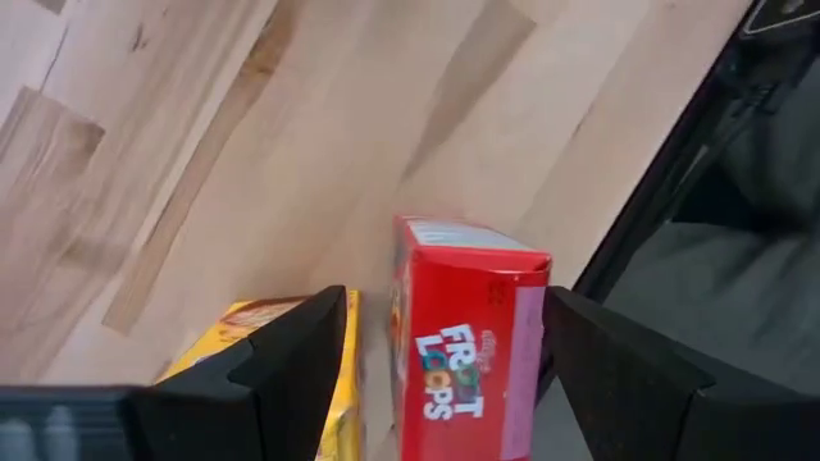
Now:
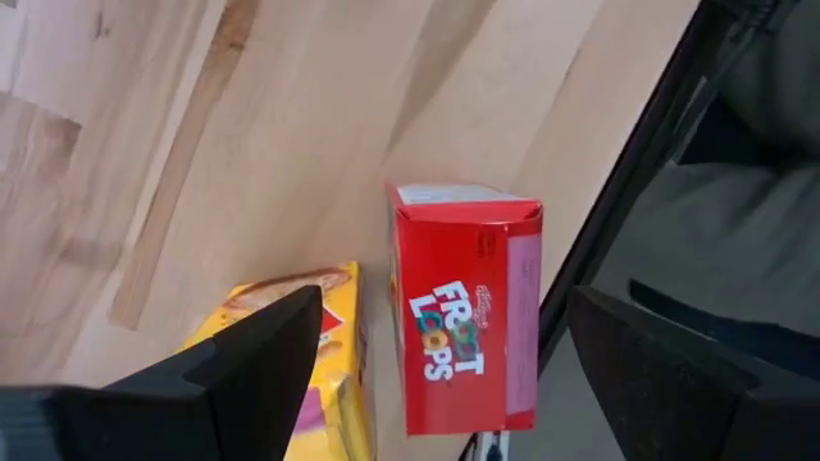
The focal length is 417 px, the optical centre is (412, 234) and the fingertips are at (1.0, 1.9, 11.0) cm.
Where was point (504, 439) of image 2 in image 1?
out of view
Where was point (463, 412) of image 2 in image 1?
[458, 454]
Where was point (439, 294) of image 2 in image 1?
[446, 335]
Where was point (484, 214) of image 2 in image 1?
[496, 262]
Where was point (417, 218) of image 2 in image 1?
[430, 259]
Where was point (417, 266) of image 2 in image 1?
[426, 306]
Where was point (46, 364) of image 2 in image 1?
[32, 363]
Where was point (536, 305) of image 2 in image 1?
[537, 355]
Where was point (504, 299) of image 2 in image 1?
[508, 346]
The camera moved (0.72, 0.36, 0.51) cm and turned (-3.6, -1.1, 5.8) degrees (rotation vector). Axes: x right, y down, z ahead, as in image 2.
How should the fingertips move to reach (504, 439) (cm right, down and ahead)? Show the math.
Match in image 1: out of view, so can't triangulate
Depth ≈ 26.6 cm
Right of the camera ≈ 5.9 cm
Down from the camera ≈ 13.3 cm
Offset = (right, down, depth) - fingertips = (5.9, 13.3, 26.6) - (1.0, 1.9, 11.0) = (4.9, 11.4, 15.6) cm
Between the fingers? no
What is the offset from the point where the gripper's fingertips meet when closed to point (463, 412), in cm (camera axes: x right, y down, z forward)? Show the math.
Match in image 1: (458, 454)
Lens distortion: small
Corrected for the turn = (458, 454) rotated by (3.6, 1.1, -5.8) degrees = (485, 416)
Disparity in x = 485 - 463 = 22 px
Pixels from centre = 485 - 412 = 73 px
Depth = (focal length * move right - pixels from centre * move ahead) / disparity = (417 * 0.72 - 73 * 0.51) / 22 = (300.24 - 37.23) / 22 = 263.01 / 22 = 12.0 cm
Right of the camera = (x - centre x) * depth / focal length = (463 - 412) * 12.0 / 417 = 1.5 cm
Down from the camera = (y - centre y) * depth / focal length = (412 - 234) * 12.0 / 417 = 5.1 cm
Offset = (right, down, depth) - fingertips = (1.5, 5.1, 12.0) - (1.0, 1.9, 11.0) = (0.5, 3.2, 1.0) cm
Between the fingers? no
